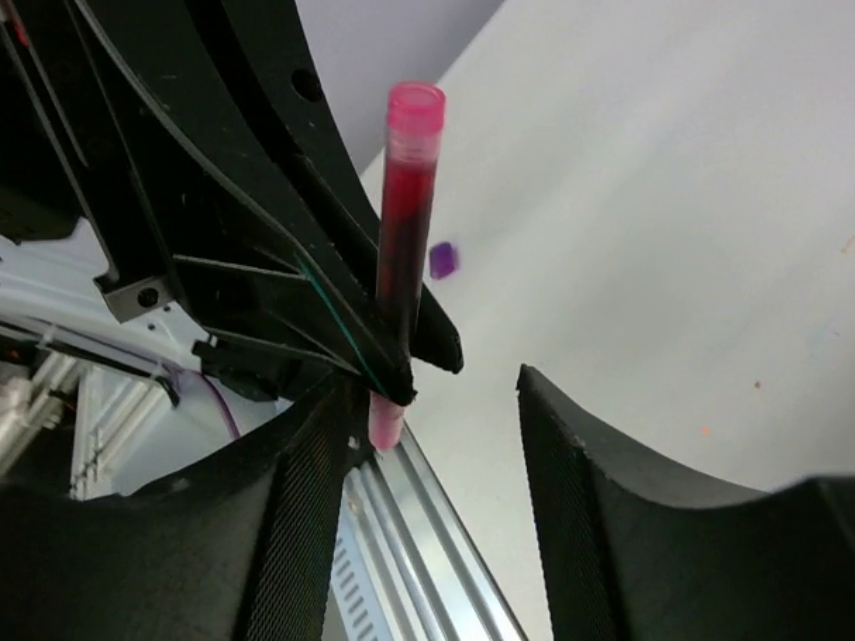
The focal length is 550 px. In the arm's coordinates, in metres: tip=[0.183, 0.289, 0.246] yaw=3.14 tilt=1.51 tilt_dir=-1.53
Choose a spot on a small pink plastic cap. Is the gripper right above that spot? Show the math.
Small pink plastic cap: pixel (417, 104)
Spot straight below the gripper: (433, 381)
Error right in the picture ≈ 0.048 m (as if seen from straight overhead; perspective puts the point's pixel left of the landing spot)
Error up in the picture ≈ 0.006 m
Picture right, in the arm's axes = (cos(yaw), sin(yaw)) = (cos(3.14), sin(3.14)) = (-1.000, 0.002)
Picture up, in the arm's axes = (-sin(yaw), cos(yaw)) = (-0.002, -1.000)
Move = error right × picture right + error up × picture up = 0.048 × (-1.000, 0.002) + 0.006 × (-0.002, -1.000) = (-0.048, -0.006) m
Target = tip + move = (0.183, 0.289) + (-0.048, -0.006) = (0.135, 0.283) m
Length of the move = √((-0.048)² + (-0.006)²) = 0.048 m
Lined up (within 0.02 m)? 0.048 ≥ 0.02, so no
